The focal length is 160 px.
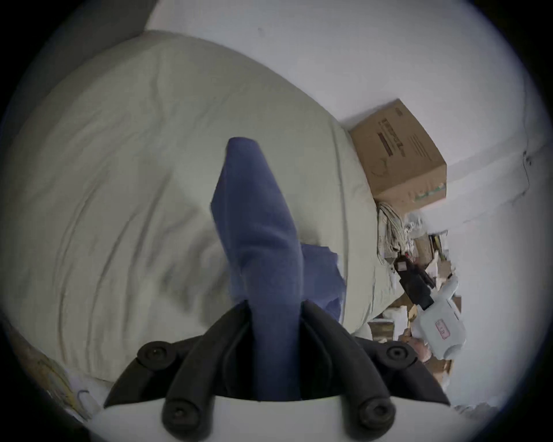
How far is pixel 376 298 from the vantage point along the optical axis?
51.4 centimetres

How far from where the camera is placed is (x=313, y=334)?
0.06 metres

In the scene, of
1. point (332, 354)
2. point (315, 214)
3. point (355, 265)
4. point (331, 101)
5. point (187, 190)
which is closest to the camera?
point (332, 354)

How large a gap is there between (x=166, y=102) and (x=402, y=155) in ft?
3.50

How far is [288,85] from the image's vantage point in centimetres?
68.0

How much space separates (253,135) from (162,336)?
43.8 cm

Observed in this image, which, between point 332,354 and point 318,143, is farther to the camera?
point 318,143

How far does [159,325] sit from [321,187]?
0.50 m

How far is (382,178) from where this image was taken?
800 mm

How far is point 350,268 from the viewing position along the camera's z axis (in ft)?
1.46

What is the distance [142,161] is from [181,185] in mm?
84

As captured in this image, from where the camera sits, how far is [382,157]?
2.673 feet

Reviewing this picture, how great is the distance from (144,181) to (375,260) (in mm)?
770

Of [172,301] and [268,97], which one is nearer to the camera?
[172,301]

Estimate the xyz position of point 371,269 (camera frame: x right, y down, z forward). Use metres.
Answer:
(0.366, 0.186, 0.548)

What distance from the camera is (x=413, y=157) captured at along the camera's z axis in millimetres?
649

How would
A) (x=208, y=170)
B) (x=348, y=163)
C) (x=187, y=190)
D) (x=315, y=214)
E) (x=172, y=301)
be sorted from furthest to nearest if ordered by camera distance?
1. (x=348, y=163)
2. (x=315, y=214)
3. (x=208, y=170)
4. (x=187, y=190)
5. (x=172, y=301)

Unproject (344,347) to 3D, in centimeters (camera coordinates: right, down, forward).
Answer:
(2.7, 5.0, 4.9)

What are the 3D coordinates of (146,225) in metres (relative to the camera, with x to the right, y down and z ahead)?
(-0.180, 0.005, 0.180)

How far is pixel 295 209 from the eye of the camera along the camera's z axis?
37.2 cm

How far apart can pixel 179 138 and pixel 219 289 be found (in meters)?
0.27

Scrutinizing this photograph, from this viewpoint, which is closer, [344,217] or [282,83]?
[344,217]

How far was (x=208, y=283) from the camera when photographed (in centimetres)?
21.3
